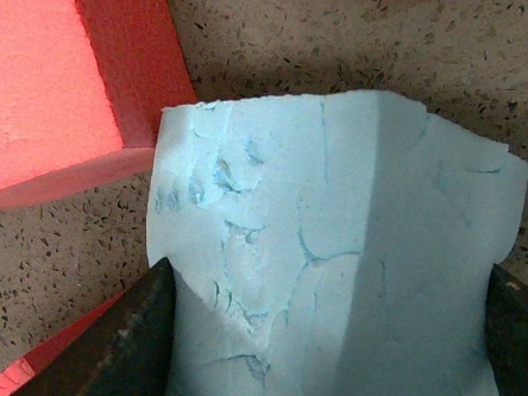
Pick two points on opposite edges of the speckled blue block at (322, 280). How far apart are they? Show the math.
Real size ≈ 5.9 cm
Edges: (178, 280), (486, 280)
Size in the image = 486 - 178 = 308 px
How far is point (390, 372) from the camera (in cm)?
7.9
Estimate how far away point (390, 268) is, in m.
0.077
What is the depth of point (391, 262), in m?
0.078
